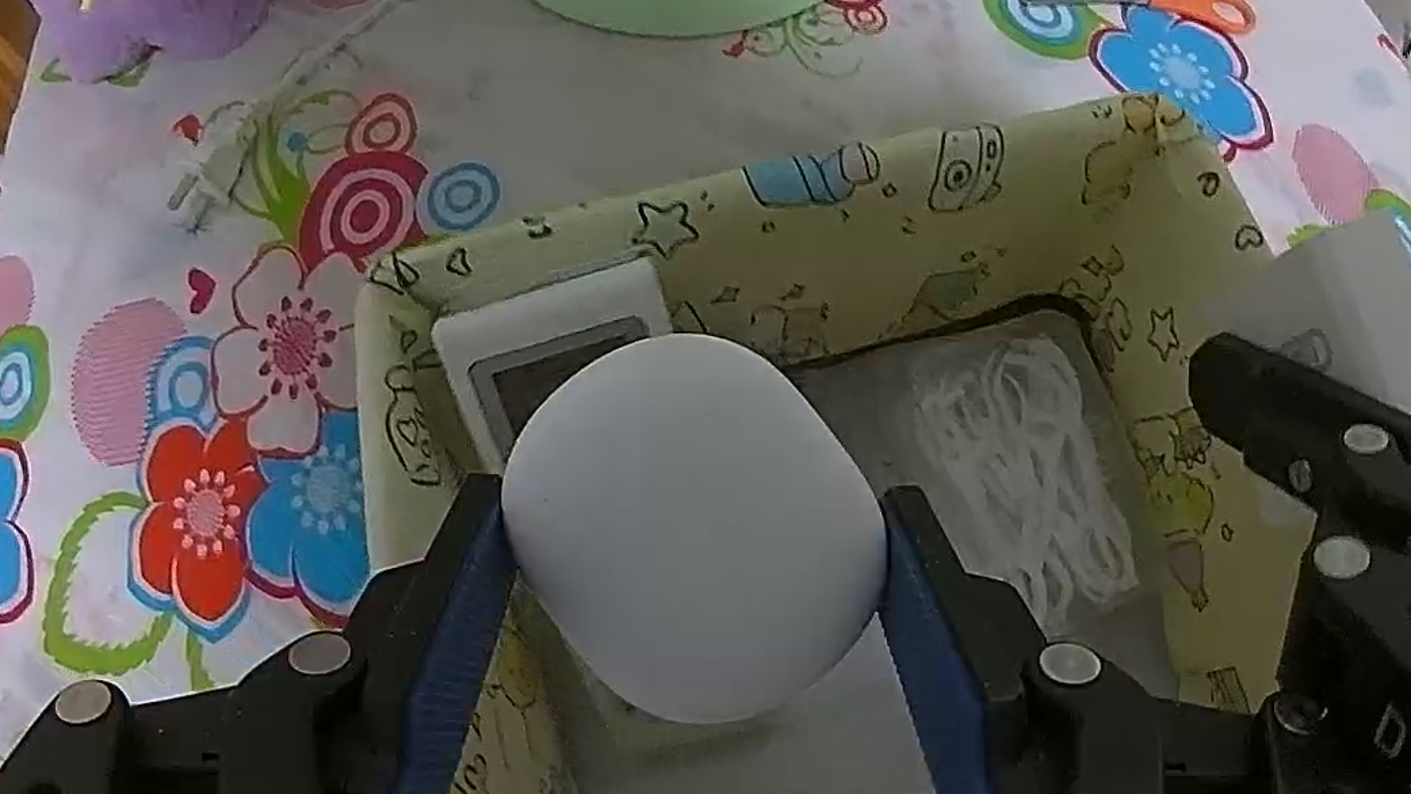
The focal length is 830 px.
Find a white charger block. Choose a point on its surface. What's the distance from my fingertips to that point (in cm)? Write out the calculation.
Where the fingertips would meet: pixel (685, 499), depth ≈ 13.1 cm
White charger block: pixel (704, 544), depth ≈ 10.4 cm
Forward = object depth - fingertip depth = 10.4 - 13.1 = -2.7 cm
Right of the fingertips ≈ 0.3 cm
Down from the fingertips ≈ -0.1 cm
Total distance = √(forward² + right² + down²) = √((-2.7)² + 0.3² + (-0.1)²) = 2.7 cm
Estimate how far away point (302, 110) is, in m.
0.303
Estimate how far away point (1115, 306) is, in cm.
20.8
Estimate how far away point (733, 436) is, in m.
0.108
